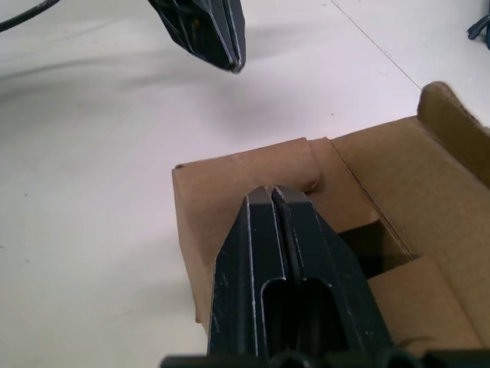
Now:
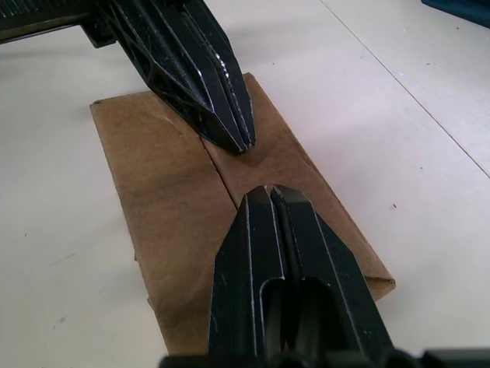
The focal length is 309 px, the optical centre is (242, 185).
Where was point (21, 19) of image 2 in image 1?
moved
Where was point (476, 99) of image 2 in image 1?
out of view
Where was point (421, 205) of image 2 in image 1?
out of view
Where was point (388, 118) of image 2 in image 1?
hidden
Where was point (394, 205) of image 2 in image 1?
hidden
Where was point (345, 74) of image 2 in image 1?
hidden
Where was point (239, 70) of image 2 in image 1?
moved
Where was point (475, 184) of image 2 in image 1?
out of view
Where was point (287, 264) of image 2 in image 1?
on the gripper
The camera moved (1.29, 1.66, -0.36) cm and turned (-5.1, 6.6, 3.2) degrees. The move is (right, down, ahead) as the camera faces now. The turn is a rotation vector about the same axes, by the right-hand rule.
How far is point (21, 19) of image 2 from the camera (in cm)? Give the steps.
Same point in image 1: it moved, so can't triangulate
Depth: about 9.8 cm
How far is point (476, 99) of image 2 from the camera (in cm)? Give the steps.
Same point in image 1: out of view, so can't triangulate
Depth: about 25.0 cm
